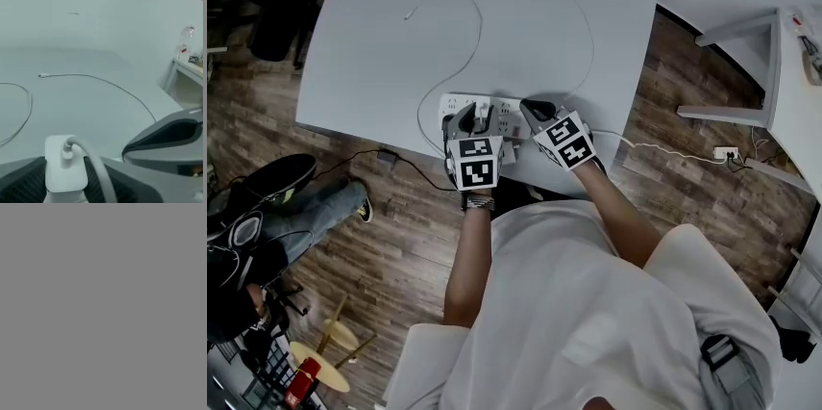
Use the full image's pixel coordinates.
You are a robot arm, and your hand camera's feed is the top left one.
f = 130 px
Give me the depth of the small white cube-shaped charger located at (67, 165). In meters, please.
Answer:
Approximately 0.103 m.
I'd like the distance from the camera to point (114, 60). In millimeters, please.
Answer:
708 mm, roughly.
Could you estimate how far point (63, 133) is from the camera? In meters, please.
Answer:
It's 0.223 m away.
